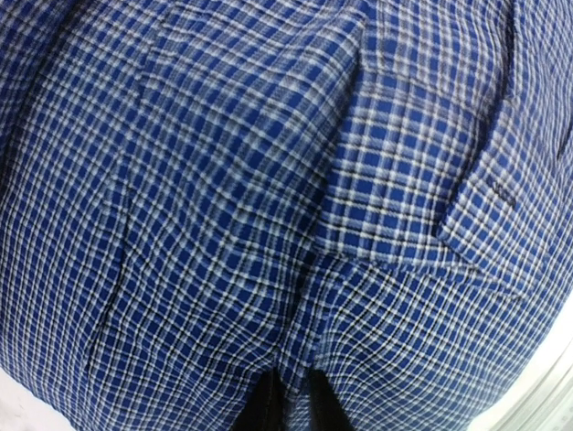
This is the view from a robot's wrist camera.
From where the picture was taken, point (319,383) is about 8 cm away.
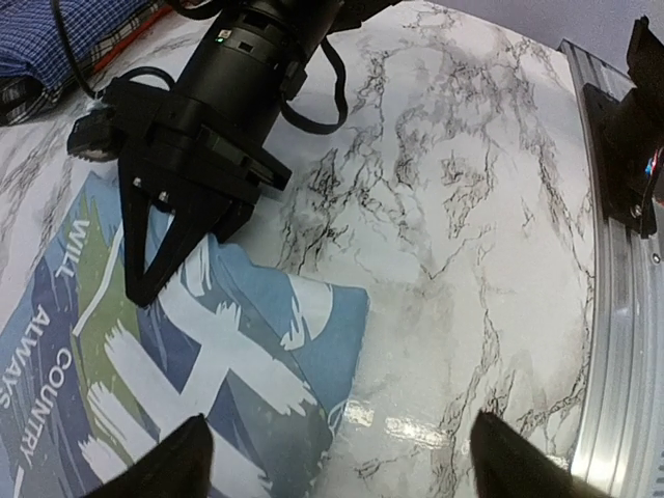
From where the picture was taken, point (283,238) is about 21 cm away.
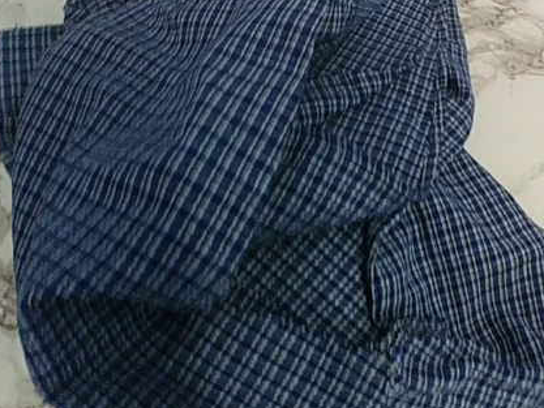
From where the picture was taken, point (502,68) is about 27 cm away.
